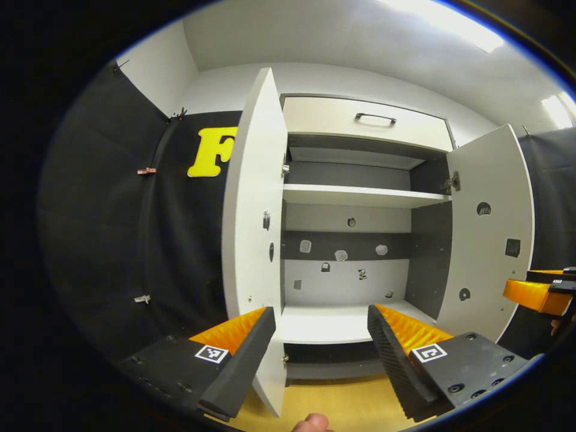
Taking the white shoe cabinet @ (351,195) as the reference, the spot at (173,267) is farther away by 29 cm.
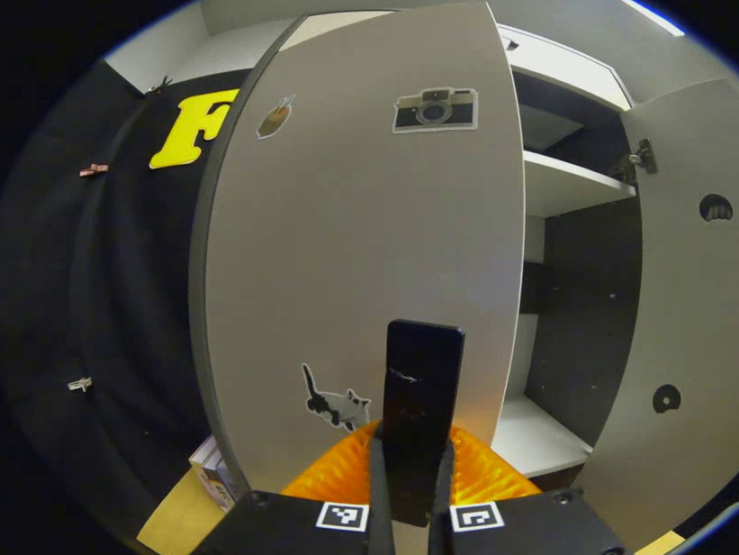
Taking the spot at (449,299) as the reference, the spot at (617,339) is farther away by 13 cm.
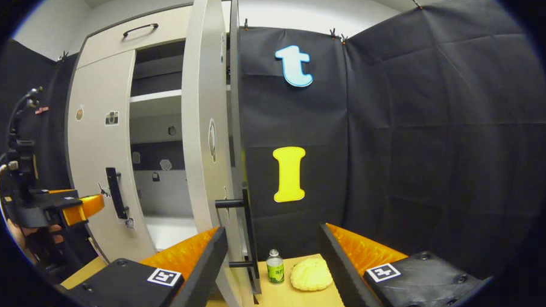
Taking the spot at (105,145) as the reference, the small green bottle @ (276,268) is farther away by 19 cm.
